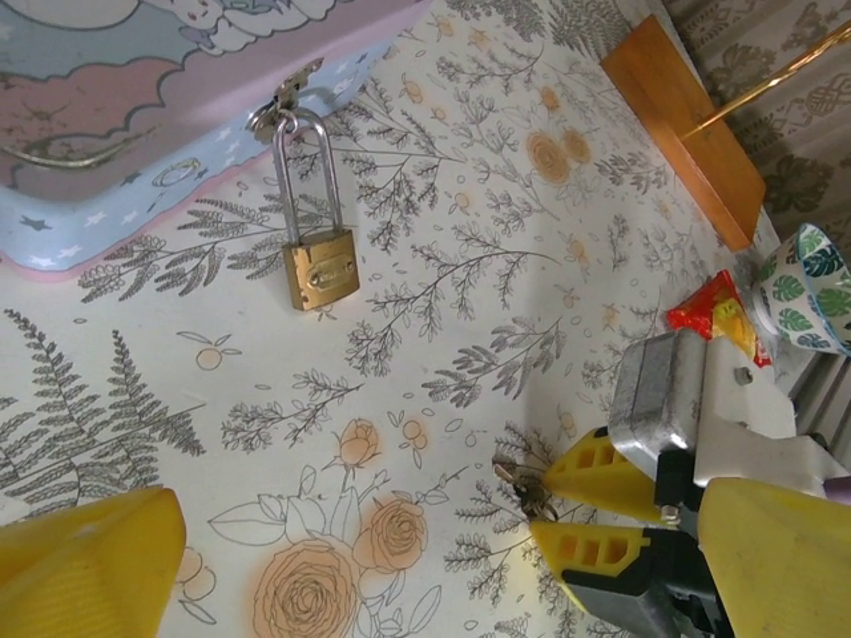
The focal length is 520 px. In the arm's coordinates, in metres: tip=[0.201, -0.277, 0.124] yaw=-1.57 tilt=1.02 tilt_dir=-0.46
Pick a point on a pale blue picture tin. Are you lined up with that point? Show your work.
Pale blue picture tin: pixel (133, 120)
Going straight down, the gripper lands at: (252, 527)
Error right in the picture: about -0.062 m
Error up in the picture: about 0.083 m
Picture right, in the arm's axes = (cos(yaw), sin(yaw)) = (cos(-1.57), sin(-1.57)) = (0.001, -1.000)
Picture up, in the arm's axes = (-sin(yaw), cos(yaw)) = (1.000, 0.001)
Move = error right * picture right + error up * picture up = -0.062 * (0.001, -1.000) + 0.083 * (1.000, 0.001) = (0.083, 0.062) m
Target = tip + move = (0.201, -0.277) + (0.083, 0.062) = (0.284, -0.215) m
Length of the move = sqrt(0.083^2 + 0.062^2) = 0.104 m
Lined up (within 0.02 m)? 0.104 >= 0.02, so no
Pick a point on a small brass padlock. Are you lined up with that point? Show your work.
Small brass padlock: pixel (322, 270)
Going straight down, the gripper lands at: (252, 527)
Error right in the picture: about 0.009 m
Error up in the picture: about 0.092 m
Picture right, in the arm's axes = (cos(yaw), sin(yaw)) = (cos(-1.57), sin(-1.57)) = (0.001, -1.000)
Picture up, in the arm's axes = (-sin(yaw), cos(yaw)) = (1.000, 0.001)
Move = error right * picture right + error up * picture up = 0.009 * (0.001, -1.000) + 0.092 * (1.000, 0.001) = (0.092, -0.009) m
Target = tip + move = (0.201, -0.277) + (0.092, -0.009) = (0.293, -0.286) m
Length of the move = sqrt(0.092^2 + (-0.009)^2) = 0.092 m
Lined up (within 0.02 m)? 0.092 >= 0.02, so no
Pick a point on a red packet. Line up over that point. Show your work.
Red packet: pixel (718, 309)
Going straight down, the gripper lands at: (252, 527)
Error right in the picture: about 0.318 m
Error up in the picture: about 0.154 m
Picture right, in the arm's axes = (cos(yaw), sin(yaw)) = (cos(-1.57), sin(-1.57)) = (0.001, -1.000)
Picture up, in the arm's axes = (-sin(yaw), cos(yaw)) = (1.000, 0.001)
Move = error right * picture right + error up * picture up = 0.318 * (0.001, -1.000) + 0.154 * (1.000, 0.001) = (0.154, -0.318) m
Target = tip + move = (0.201, -0.277) + (0.154, -0.318) = (0.355, -0.595) m
Length of the move = sqrt(0.154^2 + (-0.318)^2) = 0.353 m
Lined up before the move (within 0.02 m)? 0.353 >= 0.02, so no
